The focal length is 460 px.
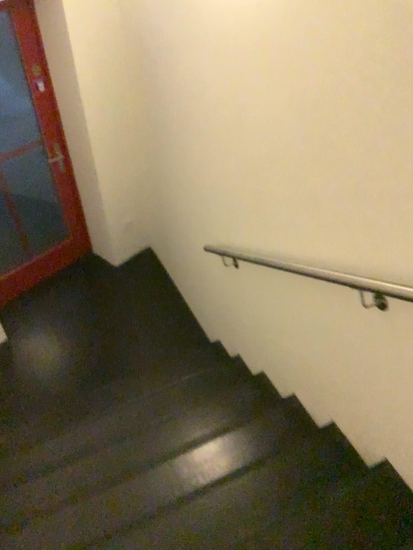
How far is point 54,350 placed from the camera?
3373mm

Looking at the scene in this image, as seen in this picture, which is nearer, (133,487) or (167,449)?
(133,487)

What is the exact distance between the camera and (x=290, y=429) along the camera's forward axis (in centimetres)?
213

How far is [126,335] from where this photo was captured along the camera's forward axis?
3449mm

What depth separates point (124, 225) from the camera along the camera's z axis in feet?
12.3

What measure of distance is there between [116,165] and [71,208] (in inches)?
23.3

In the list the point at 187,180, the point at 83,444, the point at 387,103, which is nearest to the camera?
the point at 387,103

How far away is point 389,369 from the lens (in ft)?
4.97

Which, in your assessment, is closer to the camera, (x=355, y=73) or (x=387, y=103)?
(x=387, y=103)

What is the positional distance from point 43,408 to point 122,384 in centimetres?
51

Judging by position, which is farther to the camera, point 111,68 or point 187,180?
point 111,68

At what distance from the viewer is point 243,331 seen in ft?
8.84

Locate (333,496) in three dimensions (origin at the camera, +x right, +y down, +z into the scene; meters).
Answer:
(0.47, 0.84, 1.70)

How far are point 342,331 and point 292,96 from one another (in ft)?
2.81

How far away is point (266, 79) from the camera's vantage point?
5.41ft

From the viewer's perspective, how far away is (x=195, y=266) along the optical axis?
10.3 ft

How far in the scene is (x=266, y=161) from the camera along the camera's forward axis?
1826 mm

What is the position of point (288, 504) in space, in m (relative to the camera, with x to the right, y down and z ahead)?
(0.30, 0.85, 1.66)

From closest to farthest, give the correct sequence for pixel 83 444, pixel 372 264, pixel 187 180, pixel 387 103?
pixel 387 103, pixel 372 264, pixel 83 444, pixel 187 180

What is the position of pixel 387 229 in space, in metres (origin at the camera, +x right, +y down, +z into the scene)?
(0.52, -0.11, 1.32)

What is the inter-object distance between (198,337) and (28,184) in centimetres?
170

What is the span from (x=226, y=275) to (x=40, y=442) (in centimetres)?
137

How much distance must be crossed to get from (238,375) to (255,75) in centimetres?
171
